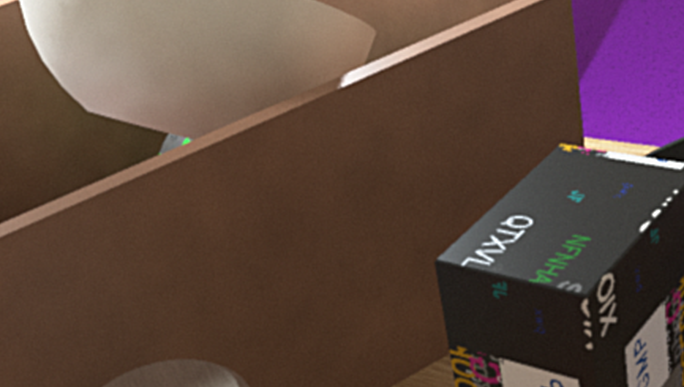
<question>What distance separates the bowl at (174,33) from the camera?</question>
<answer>60.3 cm</answer>
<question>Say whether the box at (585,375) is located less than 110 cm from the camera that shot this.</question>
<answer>yes</answer>
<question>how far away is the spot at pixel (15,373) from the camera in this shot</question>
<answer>53.1 cm</answer>
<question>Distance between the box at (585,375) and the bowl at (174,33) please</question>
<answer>27.4 cm</answer>
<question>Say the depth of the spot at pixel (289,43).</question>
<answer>62.0 cm</answer>
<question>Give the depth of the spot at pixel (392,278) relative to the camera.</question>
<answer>63.1 cm</answer>
